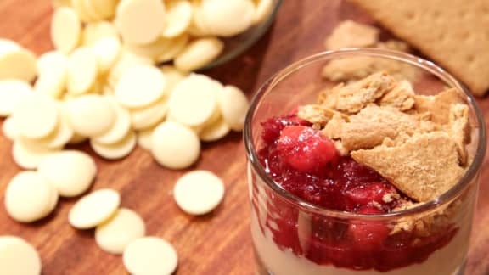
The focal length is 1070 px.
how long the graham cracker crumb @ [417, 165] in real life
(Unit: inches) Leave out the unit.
1.3
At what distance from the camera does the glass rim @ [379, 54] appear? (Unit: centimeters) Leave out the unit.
34.6
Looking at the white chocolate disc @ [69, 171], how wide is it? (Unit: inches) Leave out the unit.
0.9
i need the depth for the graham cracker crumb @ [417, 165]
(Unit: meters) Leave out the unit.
0.311
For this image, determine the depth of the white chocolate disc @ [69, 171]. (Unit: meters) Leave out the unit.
0.420
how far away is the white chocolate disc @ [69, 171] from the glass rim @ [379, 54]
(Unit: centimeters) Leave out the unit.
14.0
